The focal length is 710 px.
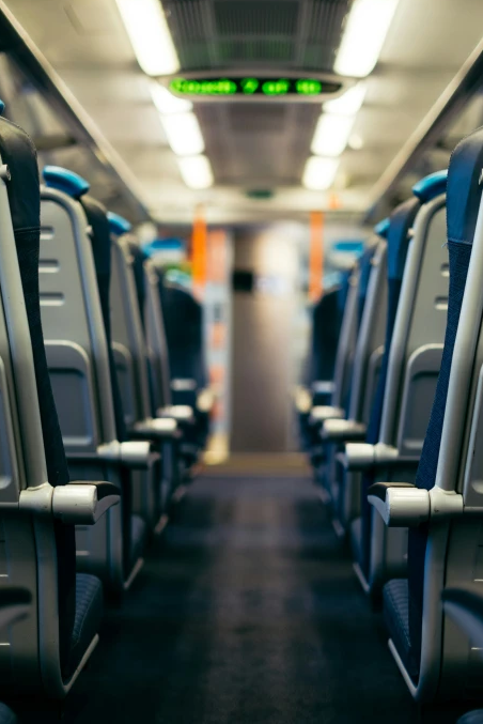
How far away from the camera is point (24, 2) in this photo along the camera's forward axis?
4.73 meters

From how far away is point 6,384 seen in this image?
4.88 ft

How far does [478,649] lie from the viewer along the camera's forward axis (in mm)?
1593

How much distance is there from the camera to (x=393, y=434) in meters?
2.39

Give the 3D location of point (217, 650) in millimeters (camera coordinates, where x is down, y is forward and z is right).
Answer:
(1003, 2473, -83)

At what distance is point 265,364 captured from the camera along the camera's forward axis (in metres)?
9.43

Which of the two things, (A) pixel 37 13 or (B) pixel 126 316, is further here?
(A) pixel 37 13

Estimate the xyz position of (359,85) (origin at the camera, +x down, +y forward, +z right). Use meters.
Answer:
(-2.34, 5.99, 1.00)

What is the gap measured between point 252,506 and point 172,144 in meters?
4.32

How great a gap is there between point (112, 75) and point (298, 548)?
425 cm

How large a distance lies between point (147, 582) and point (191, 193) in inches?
286

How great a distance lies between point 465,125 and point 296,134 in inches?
65.0

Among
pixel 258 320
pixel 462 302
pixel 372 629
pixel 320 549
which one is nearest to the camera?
pixel 462 302

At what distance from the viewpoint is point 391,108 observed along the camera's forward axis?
6.61m

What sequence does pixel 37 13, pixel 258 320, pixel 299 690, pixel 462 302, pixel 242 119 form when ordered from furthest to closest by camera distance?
pixel 258 320 → pixel 242 119 → pixel 37 13 → pixel 299 690 → pixel 462 302

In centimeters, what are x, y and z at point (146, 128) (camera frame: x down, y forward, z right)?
(-243, 740, -98)

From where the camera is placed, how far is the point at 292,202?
9587 millimetres

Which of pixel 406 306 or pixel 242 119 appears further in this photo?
pixel 242 119

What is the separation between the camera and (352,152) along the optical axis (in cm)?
797

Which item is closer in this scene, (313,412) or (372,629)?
(372,629)

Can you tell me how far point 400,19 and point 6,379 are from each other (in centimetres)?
449

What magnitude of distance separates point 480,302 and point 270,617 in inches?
71.8

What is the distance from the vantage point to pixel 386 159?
8239mm
